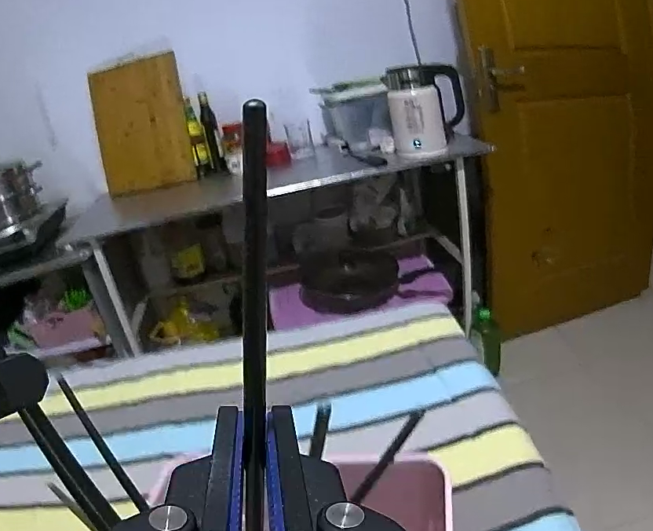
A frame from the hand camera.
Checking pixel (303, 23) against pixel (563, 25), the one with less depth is pixel (563, 25).
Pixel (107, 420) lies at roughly 0.49 meters from the camera.
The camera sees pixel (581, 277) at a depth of 1.61 meters.
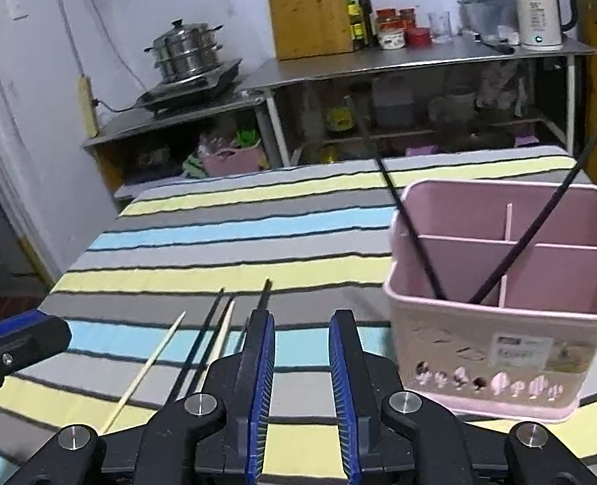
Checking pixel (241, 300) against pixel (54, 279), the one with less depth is pixel (241, 300).
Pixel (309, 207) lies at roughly 0.57 meters from the camera.
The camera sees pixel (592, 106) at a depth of 1.14 meters.
